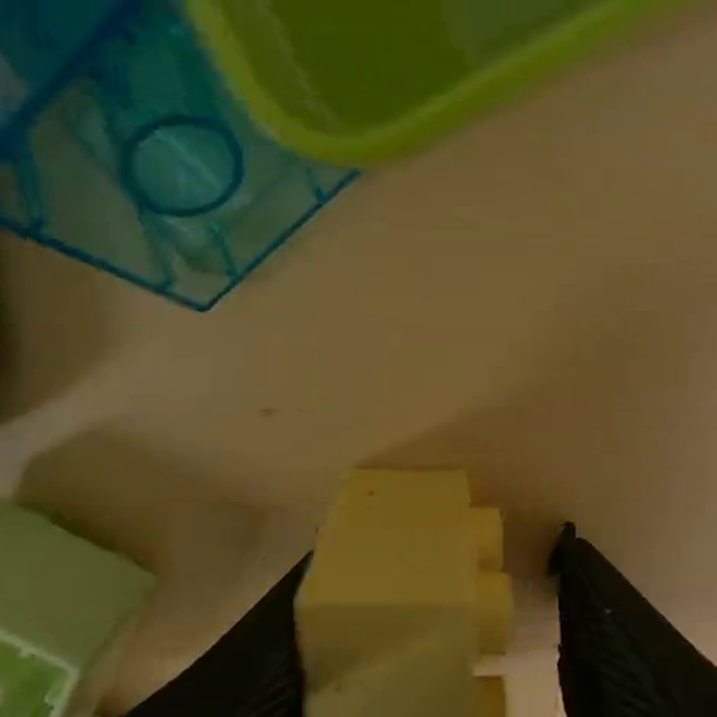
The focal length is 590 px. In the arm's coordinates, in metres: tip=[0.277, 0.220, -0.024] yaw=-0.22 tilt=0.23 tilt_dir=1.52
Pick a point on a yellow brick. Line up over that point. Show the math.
Yellow brick: at (390, 590)
Spot straight below the gripper: (449, 564)
Error right in the picture ≈ -0.005 m
Error up in the picture ≈ 0.016 m, ignoring height (the point only appears below the landing spot because of the viewpoint)
Picture right, in the arm's axes = (cos(yaw), sin(yaw)) = (cos(-0.22), sin(-0.22)) = (0.976, -0.218)
Picture up, in the arm's axes = (-sin(yaw), cos(yaw)) = (0.218, 0.976)
Move = error right × picture right + error up × picture up = -0.005 × (0.976, -0.218) + 0.016 × (0.218, 0.976) = (-0.001, 0.017) m
Goal = tip + move = (0.277, 0.220) + (-0.001, 0.017) = (0.276, 0.237) m
Distance to move = √((-0.001)² + 0.017²) = 0.017 m
Lined up already (within 0.02 m)? 0.017 < 0.02, so yes
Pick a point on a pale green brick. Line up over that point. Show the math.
Pale green brick: at (45, 590)
Spot straight below the gripper: (449, 564)
Error right in the picture ≈ -0.058 m
Error up in the picture ≈ 0.004 m
Picture right, in the arm's axes = (cos(yaw), sin(yaw)) = (cos(-0.22), sin(-0.22)) = (0.976, -0.218)
Picture up, in the arm's axes = (-sin(yaw), cos(yaw)) = (0.218, 0.976)
Move = error right × picture right + error up × picture up = -0.058 × (0.976, -0.218) + 0.004 × (0.218, 0.976) = (-0.056, 0.017) m
Goal = tip + move = (0.277, 0.220) + (-0.056, 0.017) = (0.221, 0.237) m
Distance to move = √((-0.056)² + 0.017²) = 0.059 m
Lined up already (within 0.02 m)? 0.059 ≥ 0.02, so no
